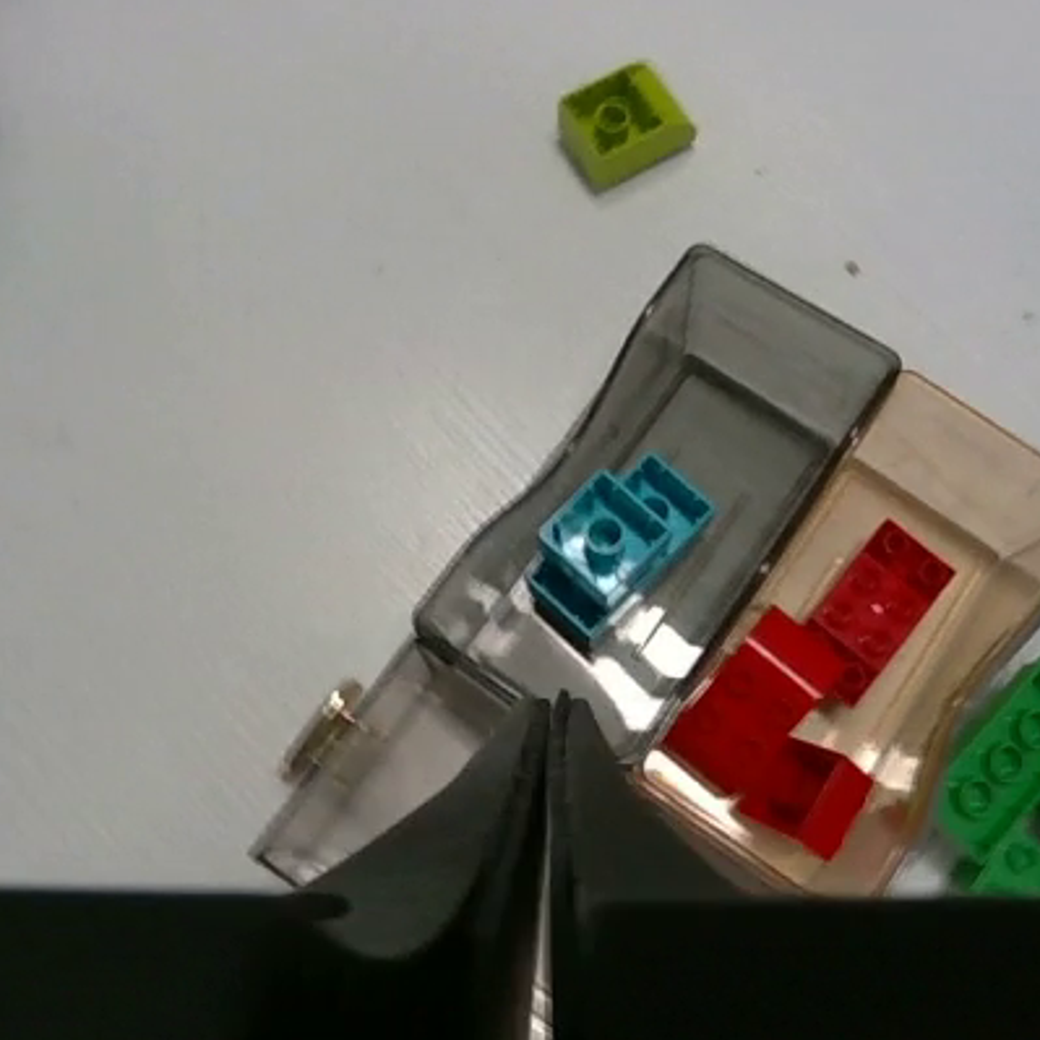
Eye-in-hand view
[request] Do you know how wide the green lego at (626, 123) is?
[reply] 0.045 meters
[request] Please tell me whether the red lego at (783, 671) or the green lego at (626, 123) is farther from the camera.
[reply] the green lego
